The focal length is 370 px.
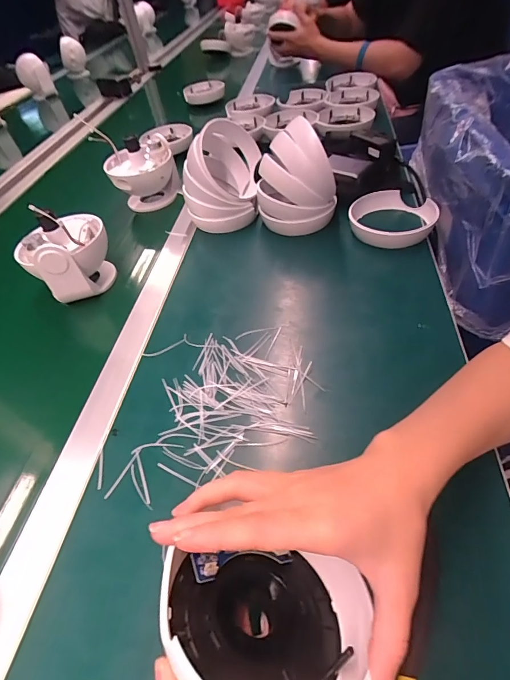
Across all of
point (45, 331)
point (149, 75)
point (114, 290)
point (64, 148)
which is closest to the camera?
point (114, 290)

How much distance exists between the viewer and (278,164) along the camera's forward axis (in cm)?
50.2

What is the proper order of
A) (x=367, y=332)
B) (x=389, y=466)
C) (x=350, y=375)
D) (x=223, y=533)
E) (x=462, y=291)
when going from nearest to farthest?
(x=223, y=533), (x=389, y=466), (x=350, y=375), (x=367, y=332), (x=462, y=291)

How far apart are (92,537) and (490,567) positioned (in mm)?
293

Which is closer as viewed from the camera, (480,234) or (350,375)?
(350,375)

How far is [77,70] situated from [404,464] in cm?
211.6

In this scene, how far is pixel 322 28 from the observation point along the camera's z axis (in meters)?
1.312

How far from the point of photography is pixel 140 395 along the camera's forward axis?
0.392 meters

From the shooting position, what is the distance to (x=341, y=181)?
575mm

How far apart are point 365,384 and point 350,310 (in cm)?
11.1

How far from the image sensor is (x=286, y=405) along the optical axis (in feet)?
1.189

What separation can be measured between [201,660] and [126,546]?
0.431ft

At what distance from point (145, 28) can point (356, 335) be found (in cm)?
269.1

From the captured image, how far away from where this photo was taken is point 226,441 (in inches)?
13.44

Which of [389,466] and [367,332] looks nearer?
[389,466]

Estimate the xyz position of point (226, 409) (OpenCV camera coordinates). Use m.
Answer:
(-0.028, 0.068, 0.367)

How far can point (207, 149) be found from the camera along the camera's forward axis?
58.8 cm

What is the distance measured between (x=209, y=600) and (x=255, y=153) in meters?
0.579

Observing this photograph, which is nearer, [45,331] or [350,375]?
[350,375]

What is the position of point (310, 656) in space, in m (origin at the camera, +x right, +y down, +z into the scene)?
(0.029, 0.169, 0.199)

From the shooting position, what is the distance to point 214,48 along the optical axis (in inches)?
63.91

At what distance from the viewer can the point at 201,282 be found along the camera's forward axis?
20.54 inches

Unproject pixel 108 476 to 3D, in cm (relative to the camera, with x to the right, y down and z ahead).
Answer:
(-13.2, 12.3, 33.6)
